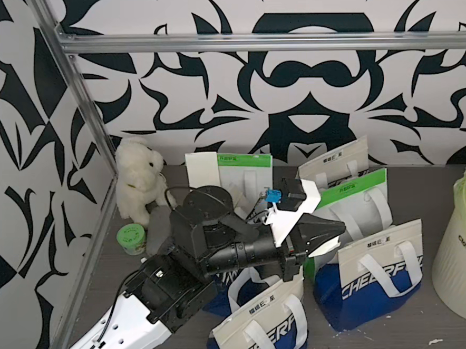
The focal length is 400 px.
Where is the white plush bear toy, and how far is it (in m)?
(141, 180), 0.975 m
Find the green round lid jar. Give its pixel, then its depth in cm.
(132, 239), 100.8 cm
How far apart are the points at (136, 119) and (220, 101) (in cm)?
25.6
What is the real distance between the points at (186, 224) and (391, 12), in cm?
76.6
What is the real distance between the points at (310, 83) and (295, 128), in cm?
15.3
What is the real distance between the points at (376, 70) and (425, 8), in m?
0.19
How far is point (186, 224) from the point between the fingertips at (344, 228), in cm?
23.1
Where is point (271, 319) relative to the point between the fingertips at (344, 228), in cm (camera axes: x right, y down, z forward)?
-11.0, 16.6, 13.3
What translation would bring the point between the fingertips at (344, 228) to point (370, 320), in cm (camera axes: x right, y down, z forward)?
9.9, 22.0, 31.5
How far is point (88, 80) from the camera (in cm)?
105.6
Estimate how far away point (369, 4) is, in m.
0.91
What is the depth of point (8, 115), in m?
0.81
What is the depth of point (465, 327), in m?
0.92
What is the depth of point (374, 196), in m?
0.85
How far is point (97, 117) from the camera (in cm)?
113.0
